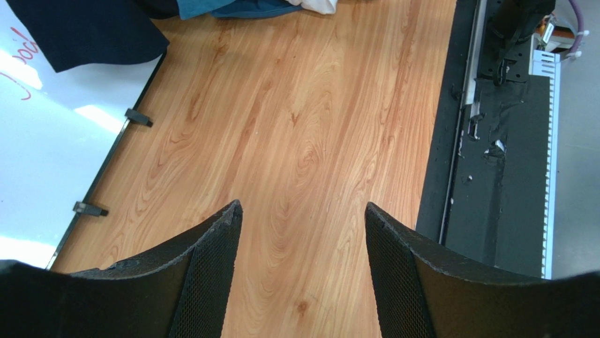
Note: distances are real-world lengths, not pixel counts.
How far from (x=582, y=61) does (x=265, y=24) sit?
50.3 centimetres

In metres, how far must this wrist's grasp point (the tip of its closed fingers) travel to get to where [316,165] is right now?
0.286

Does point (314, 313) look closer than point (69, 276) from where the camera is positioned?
No

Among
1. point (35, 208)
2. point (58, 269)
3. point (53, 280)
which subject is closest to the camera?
point (53, 280)

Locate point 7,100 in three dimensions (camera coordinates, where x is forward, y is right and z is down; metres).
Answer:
(0.376, -0.370, -0.089)

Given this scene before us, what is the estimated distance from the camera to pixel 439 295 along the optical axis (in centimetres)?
6.7

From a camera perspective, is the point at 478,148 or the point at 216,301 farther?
the point at 478,148

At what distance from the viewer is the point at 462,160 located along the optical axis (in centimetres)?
42.3

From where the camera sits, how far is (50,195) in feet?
1.267

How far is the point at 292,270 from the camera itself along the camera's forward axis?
0.389m

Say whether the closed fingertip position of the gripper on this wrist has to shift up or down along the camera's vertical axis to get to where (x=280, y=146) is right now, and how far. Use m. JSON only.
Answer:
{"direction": "up", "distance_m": 0.056}

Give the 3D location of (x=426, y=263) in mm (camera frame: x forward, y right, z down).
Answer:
(78, 31, 23)

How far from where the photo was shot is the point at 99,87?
43.0 centimetres

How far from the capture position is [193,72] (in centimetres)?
49.8

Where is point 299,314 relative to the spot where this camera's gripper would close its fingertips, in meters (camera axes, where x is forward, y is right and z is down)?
(0.223, -0.005, 0.156)

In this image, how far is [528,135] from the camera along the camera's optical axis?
0.427 metres

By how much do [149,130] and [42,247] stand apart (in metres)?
0.203

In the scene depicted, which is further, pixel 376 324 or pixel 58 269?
pixel 58 269

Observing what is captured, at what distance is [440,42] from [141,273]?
55.1 cm

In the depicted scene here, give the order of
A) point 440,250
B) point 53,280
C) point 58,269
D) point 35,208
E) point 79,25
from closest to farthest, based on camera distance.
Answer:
point 53,280
point 440,250
point 79,25
point 35,208
point 58,269

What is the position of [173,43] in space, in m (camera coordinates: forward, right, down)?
(0.518, -0.225, -0.220)

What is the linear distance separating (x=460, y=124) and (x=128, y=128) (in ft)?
1.660

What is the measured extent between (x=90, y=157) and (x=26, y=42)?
166mm

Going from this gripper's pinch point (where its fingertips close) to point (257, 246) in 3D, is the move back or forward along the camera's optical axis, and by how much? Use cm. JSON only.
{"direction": "forward", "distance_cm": 25.2}

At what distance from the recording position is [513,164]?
415 millimetres

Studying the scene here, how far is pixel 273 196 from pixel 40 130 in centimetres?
31.3

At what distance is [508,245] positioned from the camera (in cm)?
38.0
